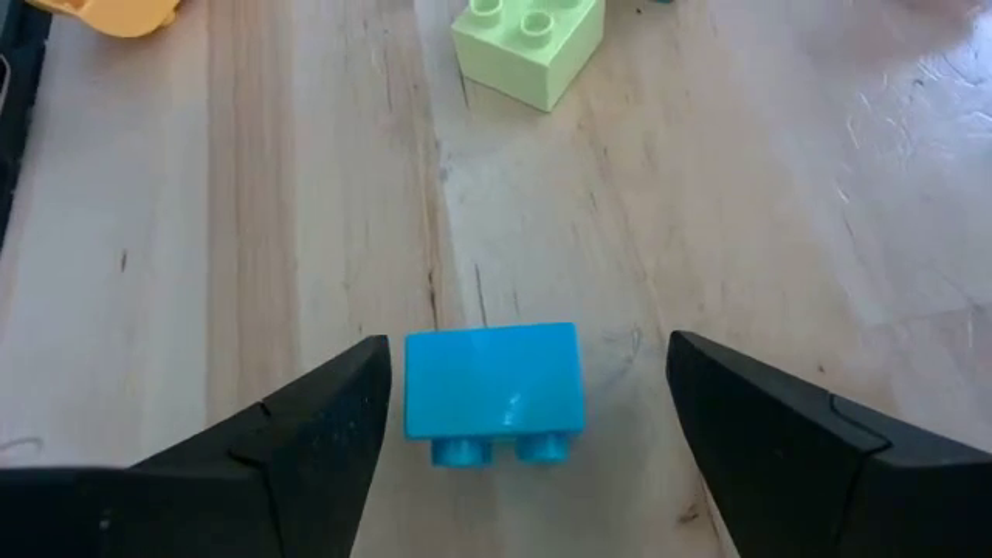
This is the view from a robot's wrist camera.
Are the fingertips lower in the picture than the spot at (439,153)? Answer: yes
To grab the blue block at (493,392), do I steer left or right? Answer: left
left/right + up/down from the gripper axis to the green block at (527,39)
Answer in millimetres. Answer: 2 to the left, 68 up
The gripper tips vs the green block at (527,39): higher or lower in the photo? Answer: lower
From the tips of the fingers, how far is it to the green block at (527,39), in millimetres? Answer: 84
